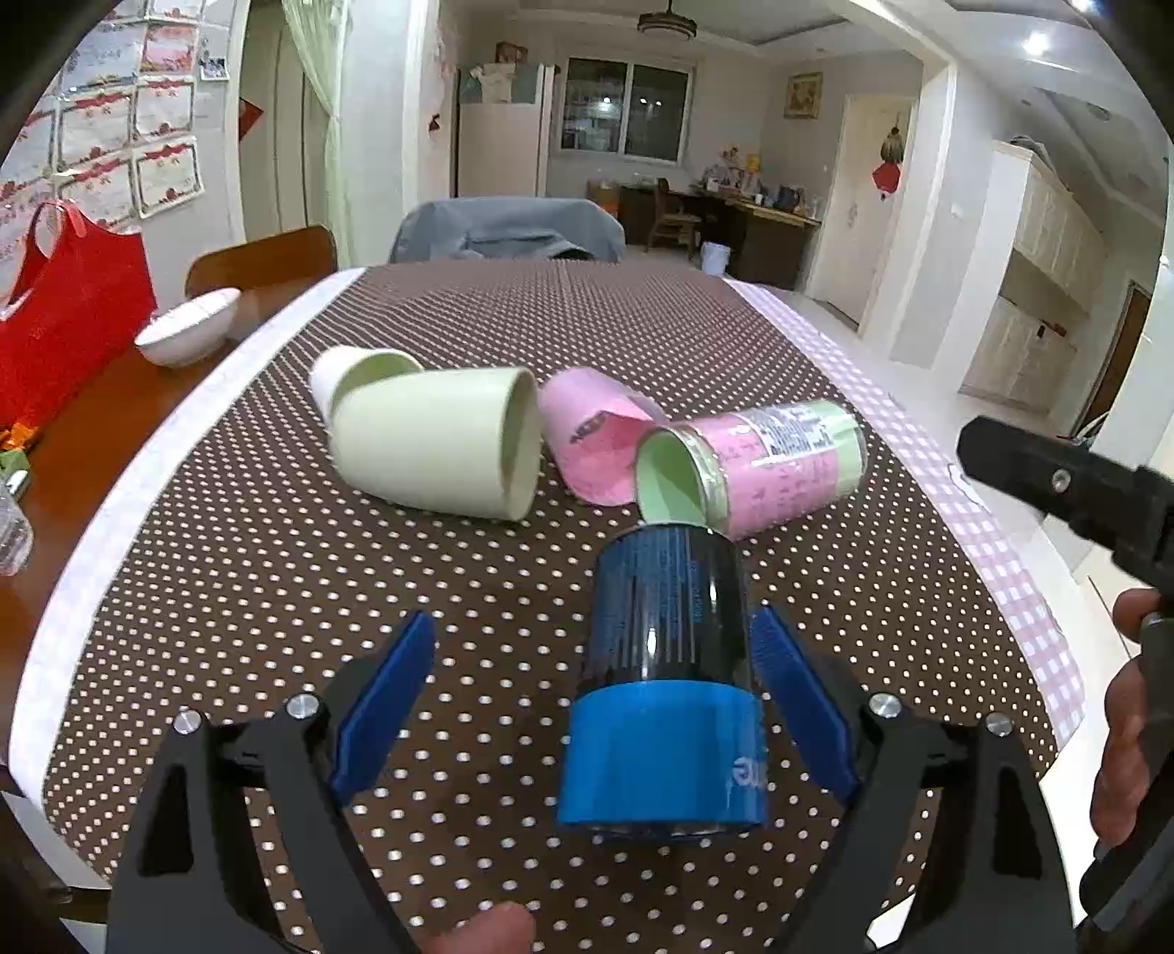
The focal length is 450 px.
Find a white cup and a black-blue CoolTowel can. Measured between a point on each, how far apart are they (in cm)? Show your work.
White cup: at (450, 442), depth: about 19.4 cm
Black-blue CoolTowel can: at (666, 753), depth: about 9.4 cm
Offset across the image: about 11.7 cm
Depth offset = 19.4 - 9.4 = 10.0 cm
Total distance = sqrt(offset across the image^2 + depth offset^2) = sqrt(11.7^2 + 10.0^2) = 15.4 cm
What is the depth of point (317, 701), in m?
0.067
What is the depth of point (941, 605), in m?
0.216
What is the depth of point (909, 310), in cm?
236.6
